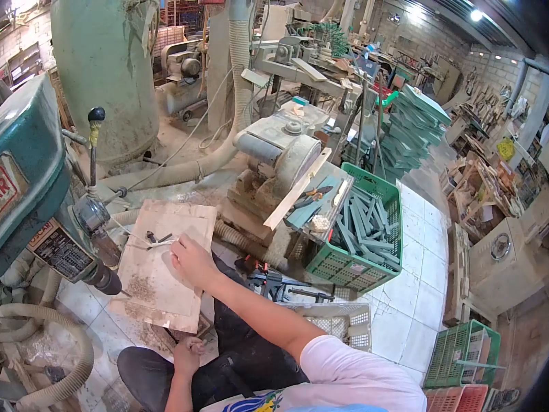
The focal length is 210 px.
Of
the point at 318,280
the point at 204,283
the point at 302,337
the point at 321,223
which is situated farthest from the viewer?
the point at 318,280

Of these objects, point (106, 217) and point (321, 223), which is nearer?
point (106, 217)

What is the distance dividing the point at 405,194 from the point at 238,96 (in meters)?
1.530

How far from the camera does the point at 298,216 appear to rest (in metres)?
0.582

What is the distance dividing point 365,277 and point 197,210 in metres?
0.816

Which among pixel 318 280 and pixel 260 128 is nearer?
pixel 260 128

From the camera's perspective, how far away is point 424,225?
1466 mm

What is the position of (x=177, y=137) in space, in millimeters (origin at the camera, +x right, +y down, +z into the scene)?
(-814, -594, 1604)

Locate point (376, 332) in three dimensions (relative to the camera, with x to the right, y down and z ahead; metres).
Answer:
(0.562, 0.667, 0.894)

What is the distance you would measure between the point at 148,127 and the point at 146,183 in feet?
1.174

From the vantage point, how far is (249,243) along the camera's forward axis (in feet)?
3.509

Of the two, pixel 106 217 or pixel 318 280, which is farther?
pixel 318 280

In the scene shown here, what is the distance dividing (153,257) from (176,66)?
1.689m

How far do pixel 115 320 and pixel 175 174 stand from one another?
3.017 feet

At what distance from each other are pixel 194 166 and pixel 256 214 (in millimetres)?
608

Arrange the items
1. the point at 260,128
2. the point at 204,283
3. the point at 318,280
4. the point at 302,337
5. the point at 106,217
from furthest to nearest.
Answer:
the point at 318,280 → the point at 260,128 → the point at 204,283 → the point at 302,337 → the point at 106,217

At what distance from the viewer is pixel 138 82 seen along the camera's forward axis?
822mm

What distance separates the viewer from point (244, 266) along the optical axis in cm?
99.3

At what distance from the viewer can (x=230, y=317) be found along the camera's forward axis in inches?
20.82

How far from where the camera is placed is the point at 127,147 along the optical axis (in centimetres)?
100.9

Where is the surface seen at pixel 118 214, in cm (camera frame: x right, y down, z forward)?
(-87.6, 4.6, 96.1)

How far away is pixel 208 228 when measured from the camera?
57.5 cm

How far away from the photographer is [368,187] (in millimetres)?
1288
